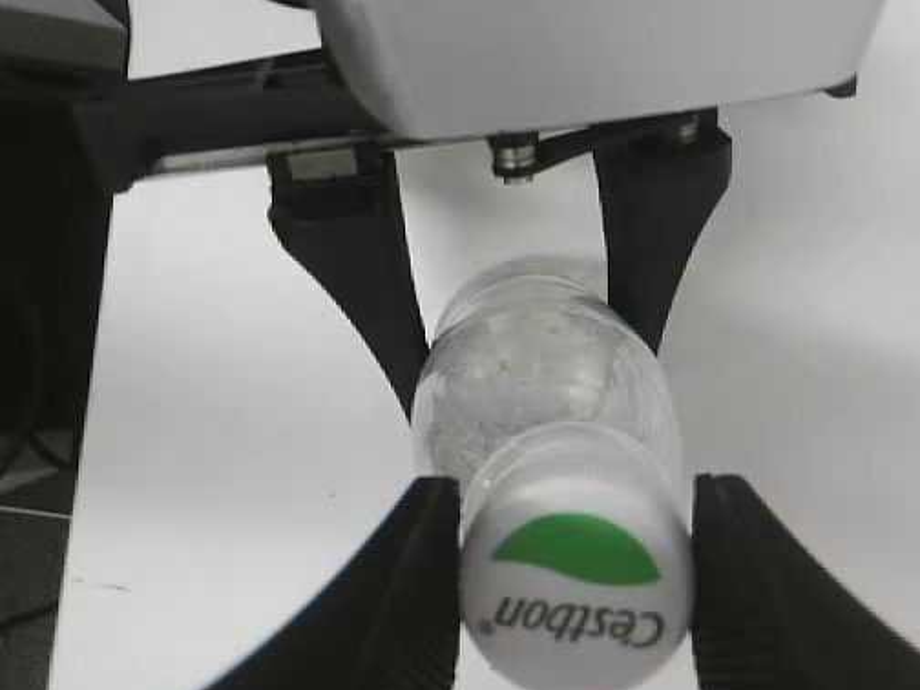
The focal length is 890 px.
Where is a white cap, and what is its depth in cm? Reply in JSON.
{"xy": [577, 579], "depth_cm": 10.5}
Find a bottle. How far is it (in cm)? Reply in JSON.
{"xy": [550, 382], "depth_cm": 15.9}
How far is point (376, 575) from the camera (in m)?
0.091
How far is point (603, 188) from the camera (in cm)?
20.2
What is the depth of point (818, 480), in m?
0.303
